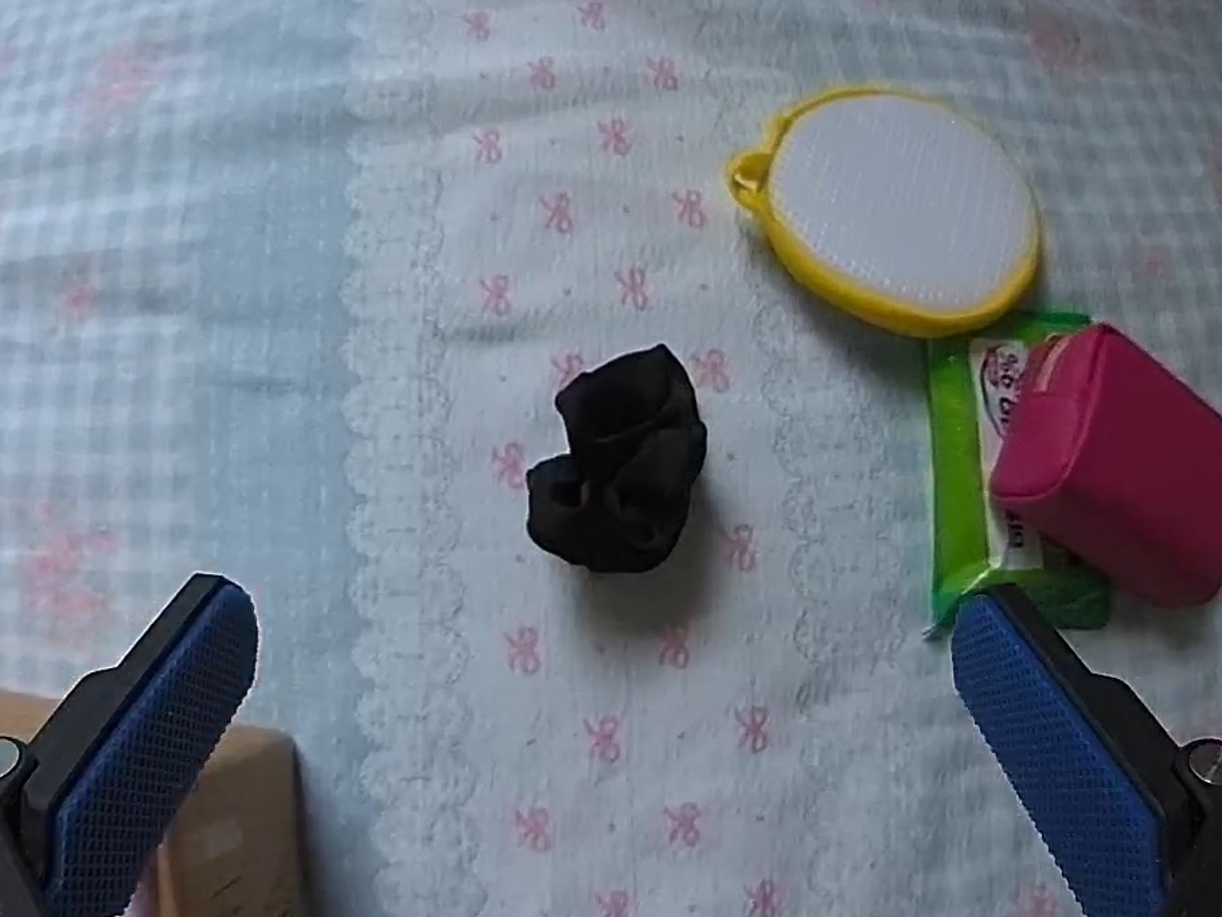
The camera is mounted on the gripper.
Which edge should a side-to-side scan start from, left or right, if the black scrunchie seen at (604, 506) is meant to come ahead of the green wipes packet seen at (978, 373)? -> Left.
To correct an aim that landed on the black scrunchie seen at (604, 506) when the green wipes packet seen at (978, 373) was the target, which way in the image should it move, left or right? -> Right.
If the bed cover seen at (171, 172) were pushed a little toward the right edge of the frame, would it get farther from the centre? -> No.
